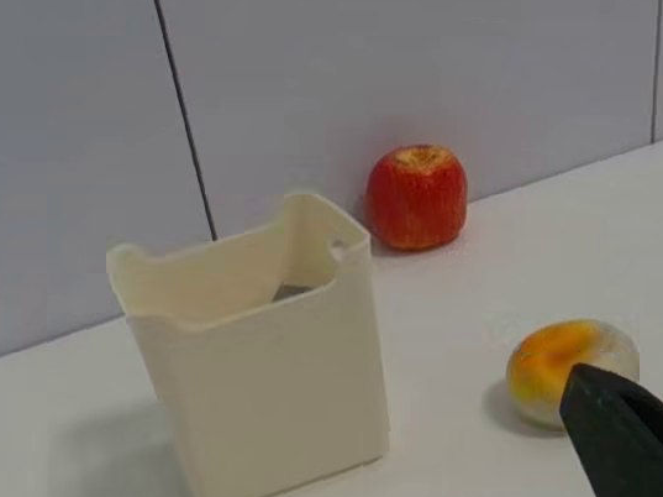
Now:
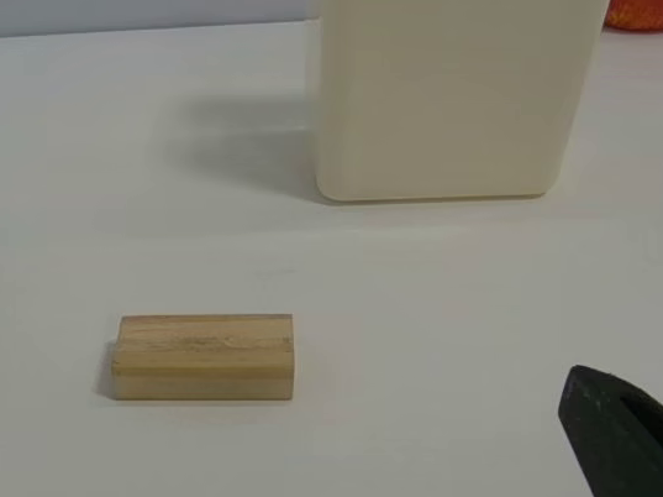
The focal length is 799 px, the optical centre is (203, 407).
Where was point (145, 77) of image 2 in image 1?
[20, 409]
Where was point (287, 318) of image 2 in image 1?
out of view
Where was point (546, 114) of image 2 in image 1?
[360, 405]
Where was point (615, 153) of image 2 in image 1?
[432, 390]
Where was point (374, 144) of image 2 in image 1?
[229, 464]
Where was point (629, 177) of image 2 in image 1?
[448, 413]
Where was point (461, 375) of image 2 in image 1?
out of view
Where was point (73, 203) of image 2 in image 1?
out of view
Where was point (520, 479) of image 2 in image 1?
out of view
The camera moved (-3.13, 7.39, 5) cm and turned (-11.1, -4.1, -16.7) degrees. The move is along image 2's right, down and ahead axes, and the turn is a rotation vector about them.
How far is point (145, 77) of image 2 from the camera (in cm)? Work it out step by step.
Same point in image 1: (20, 409)
Lens distortion: small
Corrected for the turn = (20, 409) rotated by (11.1, 4.1, 16.7) degrees = (105, 210)
Shift in y = 210 - 77 = 133 px
Pixels from centre = 210 - 407 = -197 px
Depth = (focal length * move down - pixels from centre * move ahead) / shift = (799 * 7.39 - (-197) * 5) / 133 = (5904.61 - (-985)) / 133 = 6889.61 / 133 = 51.8 cm
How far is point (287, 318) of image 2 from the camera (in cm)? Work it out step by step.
Same point in image 1: out of view, so can't triangulate
Depth ≈ 28.3 cm
